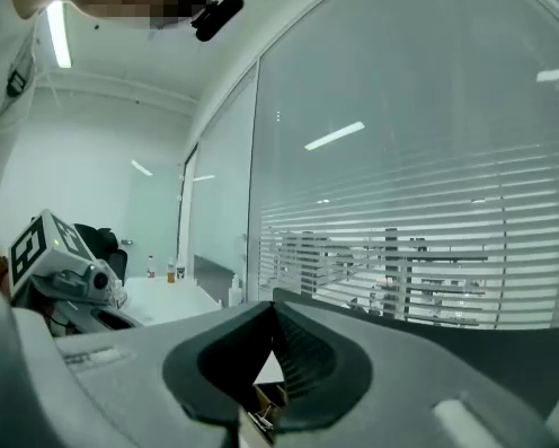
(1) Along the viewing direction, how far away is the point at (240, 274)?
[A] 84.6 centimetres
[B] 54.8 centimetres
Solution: [A] 84.6 centimetres
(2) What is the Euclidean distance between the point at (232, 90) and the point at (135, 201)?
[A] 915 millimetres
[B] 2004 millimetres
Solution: [B] 2004 millimetres
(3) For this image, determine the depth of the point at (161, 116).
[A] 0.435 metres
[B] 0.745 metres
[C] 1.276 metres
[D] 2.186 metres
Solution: [D] 2.186 metres
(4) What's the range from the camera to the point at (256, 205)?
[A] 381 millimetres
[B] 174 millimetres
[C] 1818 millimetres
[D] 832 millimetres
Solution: [D] 832 millimetres
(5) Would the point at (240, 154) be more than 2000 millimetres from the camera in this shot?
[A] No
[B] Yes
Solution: [A] No
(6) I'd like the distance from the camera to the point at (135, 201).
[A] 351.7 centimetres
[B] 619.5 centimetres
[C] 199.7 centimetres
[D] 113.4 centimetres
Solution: [C] 199.7 centimetres
